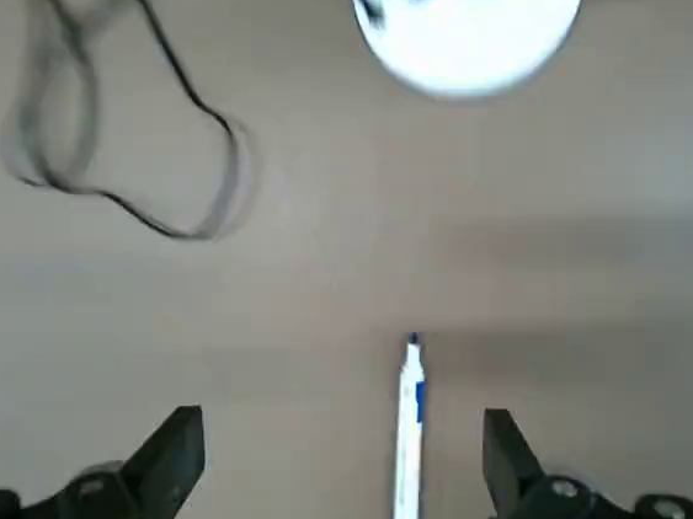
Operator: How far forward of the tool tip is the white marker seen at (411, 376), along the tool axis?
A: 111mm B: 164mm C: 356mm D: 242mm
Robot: B
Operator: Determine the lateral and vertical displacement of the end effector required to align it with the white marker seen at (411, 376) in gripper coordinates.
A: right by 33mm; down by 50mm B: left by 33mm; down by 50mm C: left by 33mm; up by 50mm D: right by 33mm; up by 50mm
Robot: A
